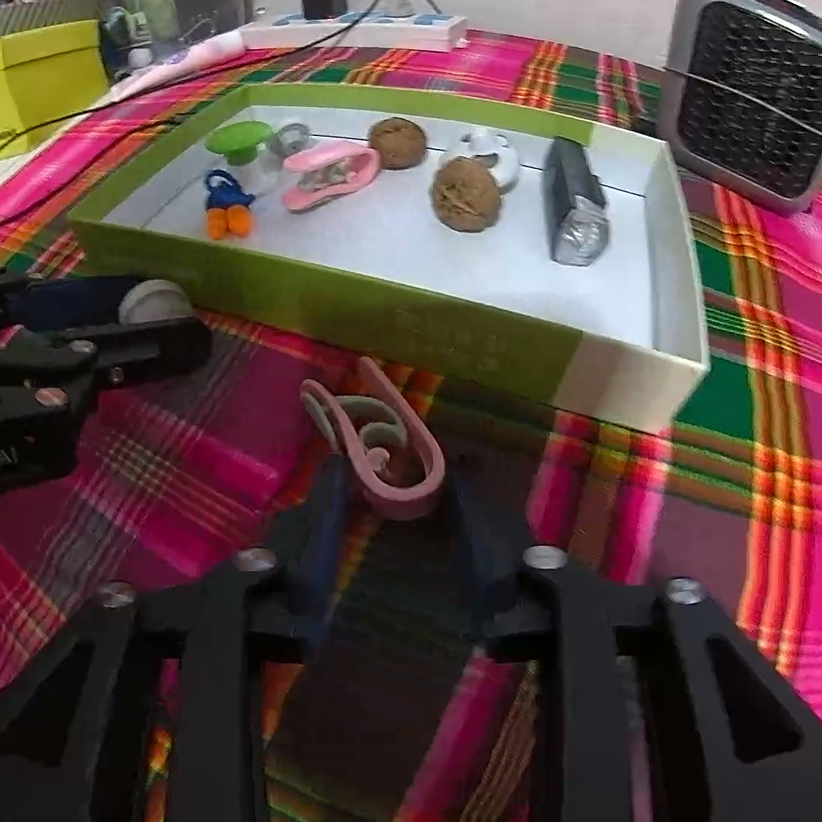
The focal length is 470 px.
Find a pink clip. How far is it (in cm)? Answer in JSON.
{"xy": [394, 502], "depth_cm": 10.6}
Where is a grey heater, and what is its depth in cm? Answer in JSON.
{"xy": [776, 154], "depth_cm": 18.1}
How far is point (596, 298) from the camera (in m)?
0.166
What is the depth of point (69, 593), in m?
0.103
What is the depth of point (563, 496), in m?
0.121
